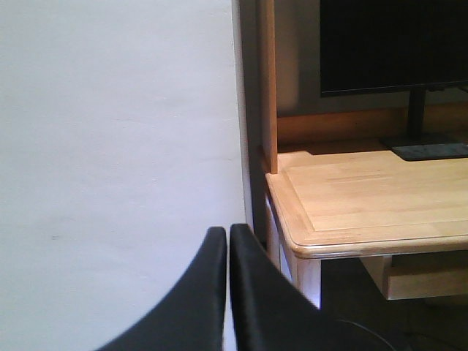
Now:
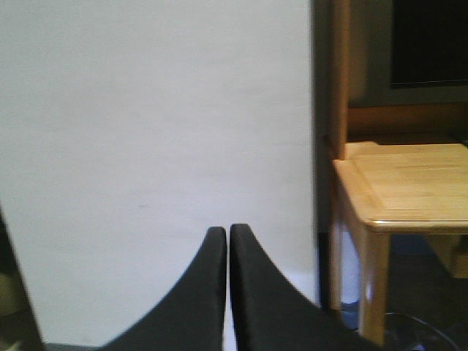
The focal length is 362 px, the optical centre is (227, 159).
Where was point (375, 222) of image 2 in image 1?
[304, 248]
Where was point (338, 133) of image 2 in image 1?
[270, 145]
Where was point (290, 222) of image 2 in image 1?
hidden
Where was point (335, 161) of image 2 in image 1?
[267, 175]
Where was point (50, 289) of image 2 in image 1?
out of view
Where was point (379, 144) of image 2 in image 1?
[312, 154]
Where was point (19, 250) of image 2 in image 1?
out of view
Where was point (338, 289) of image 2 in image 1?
hidden
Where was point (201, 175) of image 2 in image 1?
[123, 197]
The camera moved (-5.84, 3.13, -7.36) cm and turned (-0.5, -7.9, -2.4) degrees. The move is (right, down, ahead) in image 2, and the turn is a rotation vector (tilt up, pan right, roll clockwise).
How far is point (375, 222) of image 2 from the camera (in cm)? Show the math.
Same point in image 1: (304, 248)
Lens distortion: small
Without the rotation = (304, 248) rotated by (0.5, 7.9, 2.4) degrees = (354, 252)
Shift in y = 252 - 222 = 30 px
Pixels from centre = 252 - 159 = 93 px
Depth = (focal length × move down - pixels from centre × move ahead) / shift = (362 × 3.13 - 93 × (-7.36)) / 30 = (1133.06 - (-684.48)) / 30 = 1817.54 / 30 = 60.6 cm
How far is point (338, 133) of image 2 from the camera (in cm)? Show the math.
Same point in image 1: (270, 145)
Lens distortion: small
Without the rotation = (270, 145) rotated by (0.5, 7.9, 2.4) degrees = (322, 144)
Shift in x = 322 - 338 = -16 px
Pixels from centre = 322 - 227 = 95 px
Depth = (focal length × move right - pixels from centre × move ahead) / shift = (362 × (-5.84) - 95 × (-7.36)) / (-16) = (-2114.08 - (-699.2)) / (-16) = -1414.88 / (-16) = 88.4 cm
